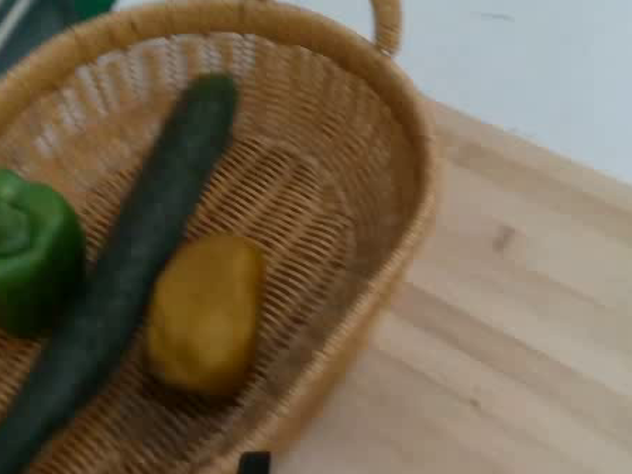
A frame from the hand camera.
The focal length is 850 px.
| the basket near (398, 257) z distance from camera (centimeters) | 40.7 |
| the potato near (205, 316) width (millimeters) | 56 |
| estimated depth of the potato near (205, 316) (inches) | 16.4 |
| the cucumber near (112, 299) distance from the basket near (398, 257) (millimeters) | 143 |
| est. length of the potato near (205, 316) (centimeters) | 8.6 |
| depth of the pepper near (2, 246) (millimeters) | 426 |
